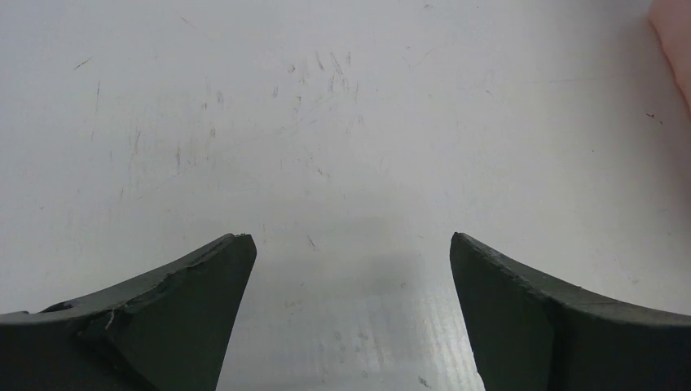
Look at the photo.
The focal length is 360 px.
Q1. which is nearer, the point at (512,177) or the point at (151,292)
A1. point at (151,292)

Q2. distance from camera to the point at (635,188), in cm? Digits only.
A2. 22

Q3. What's farther from the viewpoint: the point at (618,98) or the point at (589,326)?
A3. point at (618,98)

